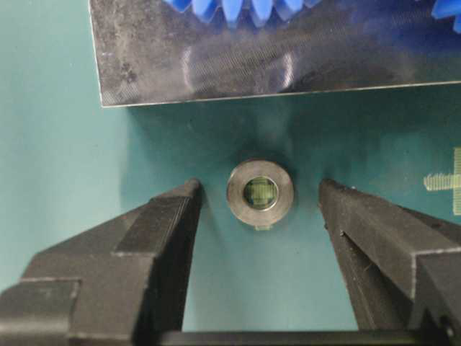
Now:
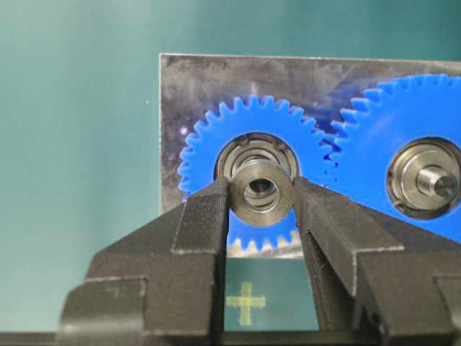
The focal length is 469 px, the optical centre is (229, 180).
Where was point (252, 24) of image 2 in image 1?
out of view
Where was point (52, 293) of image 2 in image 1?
out of view
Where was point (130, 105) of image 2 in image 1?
out of view
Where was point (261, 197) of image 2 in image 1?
moved
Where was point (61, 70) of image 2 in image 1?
out of view
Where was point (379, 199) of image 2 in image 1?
out of view
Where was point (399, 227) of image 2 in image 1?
on the gripper
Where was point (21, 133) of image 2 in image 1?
out of view
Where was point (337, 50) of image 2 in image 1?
out of view
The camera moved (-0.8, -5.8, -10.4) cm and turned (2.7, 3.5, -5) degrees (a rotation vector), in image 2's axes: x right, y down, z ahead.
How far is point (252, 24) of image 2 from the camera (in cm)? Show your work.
Same point in image 1: out of view, so can't triangulate
Estimated depth ~ 24.3 cm
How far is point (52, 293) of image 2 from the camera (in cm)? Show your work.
Same point in image 1: out of view, so can't triangulate
Estimated depth ~ 27.1 cm
